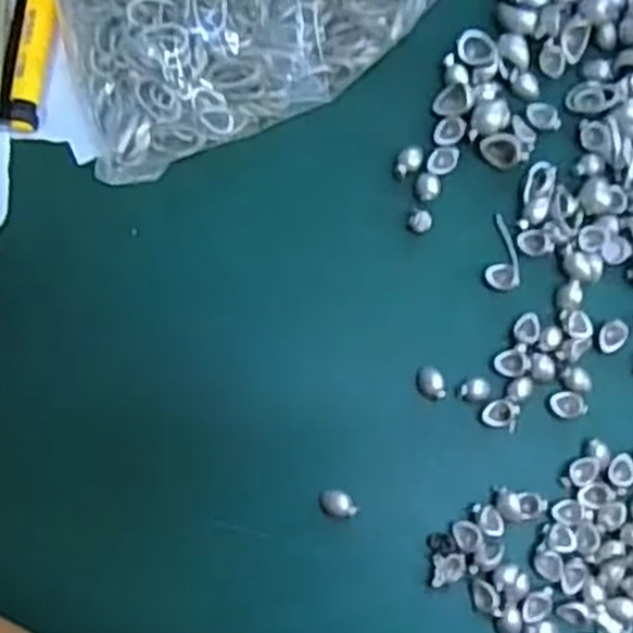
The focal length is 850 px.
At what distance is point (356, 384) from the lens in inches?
9.85

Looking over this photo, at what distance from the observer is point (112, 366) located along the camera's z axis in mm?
240

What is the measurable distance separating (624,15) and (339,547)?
0.622ft

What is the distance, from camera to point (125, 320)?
0.245 m

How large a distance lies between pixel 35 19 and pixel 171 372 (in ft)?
0.362

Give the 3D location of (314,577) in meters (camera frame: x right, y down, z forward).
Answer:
(-0.001, 0.075, 0.237)

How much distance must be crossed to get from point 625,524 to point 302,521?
0.095 metres

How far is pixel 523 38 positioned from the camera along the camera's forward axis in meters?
0.267

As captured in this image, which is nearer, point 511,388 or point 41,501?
point 41,501

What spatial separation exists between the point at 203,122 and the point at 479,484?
0.438ft

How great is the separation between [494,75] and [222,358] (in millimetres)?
121

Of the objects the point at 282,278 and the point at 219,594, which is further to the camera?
the point at 282,278

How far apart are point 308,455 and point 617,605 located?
0.329ft

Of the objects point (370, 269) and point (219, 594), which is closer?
point (219, 594)

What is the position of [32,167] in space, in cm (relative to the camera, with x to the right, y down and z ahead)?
(-8.4, -4.3, 25.3)

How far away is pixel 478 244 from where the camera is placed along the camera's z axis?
0.853 ft

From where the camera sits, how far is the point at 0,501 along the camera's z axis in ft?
0.718

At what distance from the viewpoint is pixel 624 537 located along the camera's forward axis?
243mm

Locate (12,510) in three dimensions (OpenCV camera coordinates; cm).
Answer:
(-8.0, 5.1, 21.9)

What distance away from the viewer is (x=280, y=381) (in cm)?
24.9

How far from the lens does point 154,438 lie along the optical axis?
0.238m
